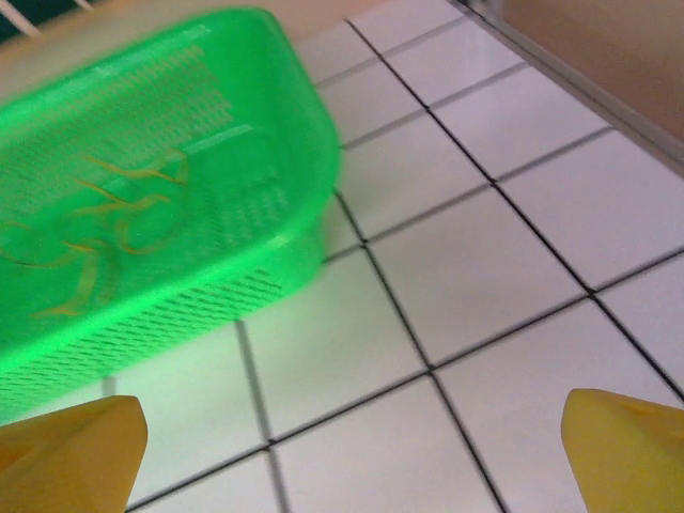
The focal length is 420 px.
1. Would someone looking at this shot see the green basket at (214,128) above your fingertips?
yes
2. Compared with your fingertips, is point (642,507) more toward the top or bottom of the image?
bottom
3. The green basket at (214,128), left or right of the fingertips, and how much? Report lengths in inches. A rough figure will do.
left 5
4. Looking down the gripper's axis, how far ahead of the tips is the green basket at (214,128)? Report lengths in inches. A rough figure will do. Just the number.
13
